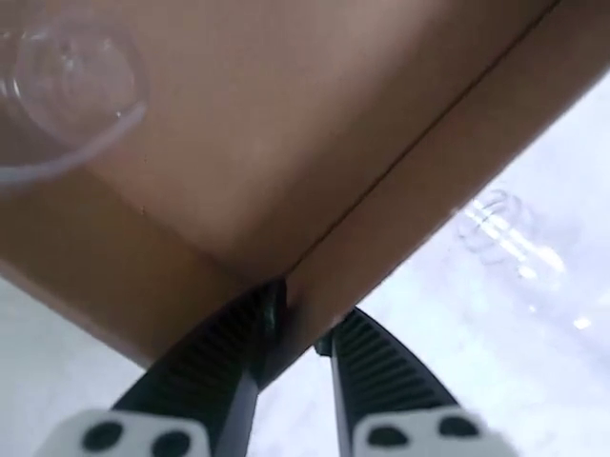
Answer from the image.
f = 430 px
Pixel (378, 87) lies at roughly 4.9 inches from the camera.
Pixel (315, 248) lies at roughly 5.4 inches from the camera.
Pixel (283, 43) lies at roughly 4.7 inches from the camera.
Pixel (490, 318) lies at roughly 6.0 inches from the camera.
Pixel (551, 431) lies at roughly 6.7 inches from the camera.
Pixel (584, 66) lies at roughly 3.4 inches from the camera.
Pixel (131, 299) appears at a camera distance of 4.4 inches.
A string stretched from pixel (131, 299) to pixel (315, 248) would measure 2.2 inches.
